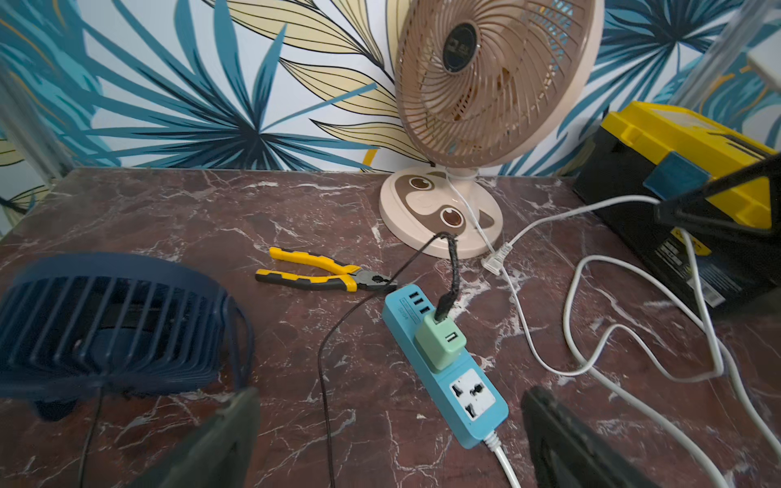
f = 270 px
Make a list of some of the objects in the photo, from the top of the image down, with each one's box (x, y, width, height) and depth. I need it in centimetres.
1. beige desk fan: [380, 0, 224, 258]; 31.2 cm
2. black charging cable: [317, 232, 143, 256]; 23.9 cm
3. yellow black pliers: [255, 247, 142, 45]; 34.8 cm
4. dark blue fan: [0, 253, 254, 167]; 15.4 cm
5. blue power strip: [382, 285, 126, 164]; 25.8 cm
6. green USB charger: [414, 312, 53, 61]; 24.3 cm
7. white power cable: [484, 431, 37, 57]; 25.4 cm

